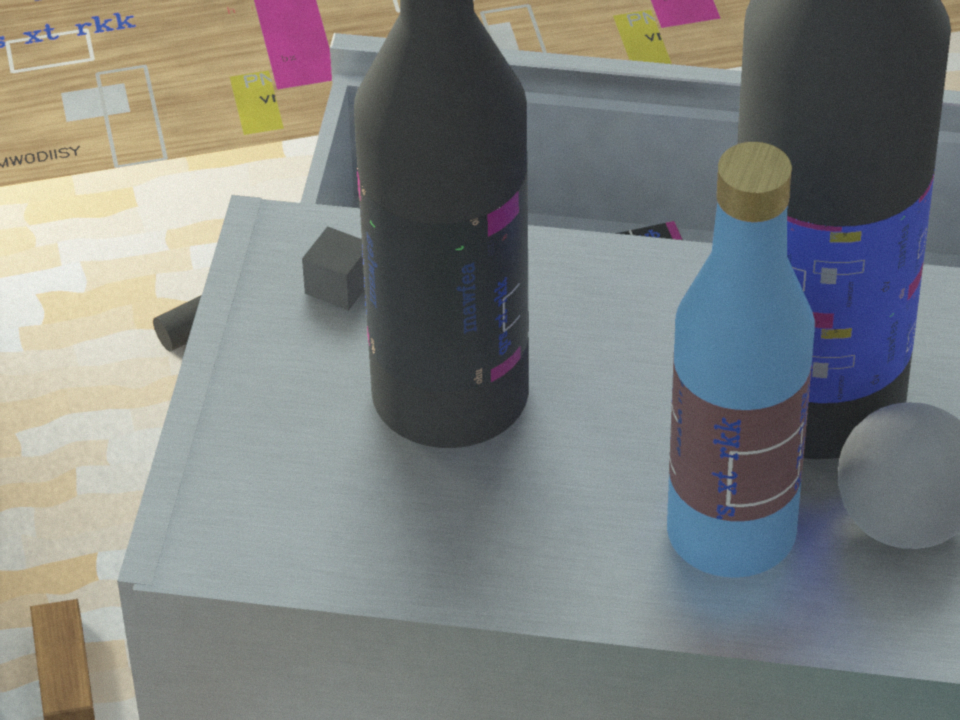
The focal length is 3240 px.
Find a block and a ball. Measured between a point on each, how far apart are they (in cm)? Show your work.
Block: at (334, 268), depth: about 157.7 cm
Ball: at (903, 475), depth: about 143.8 cm
Gap in the image plane: about 27.6 cm
Depth gap = 157.7 - 143.8 = 13.9 cm
Total distance = sqrt(gap in the image plane^2 + depth gap^2) = sqrt(27.6^2 + 13.9^2) = 30.9 cm
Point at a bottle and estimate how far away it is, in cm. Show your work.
Position in the image: (741, 380)
Edge pixels: (674, 356), (811, 363)
Size in pixels = sqrt((811 - 674)^2 + (363 - 356)^2) = 137 px
True size: about 5.9 cm
Depth = focal length * true size / size in pixels = 3240 * 5.9 / 137 = 139.5 cm
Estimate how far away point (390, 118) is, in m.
1.39
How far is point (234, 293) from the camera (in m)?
1.60
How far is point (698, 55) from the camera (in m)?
3.19
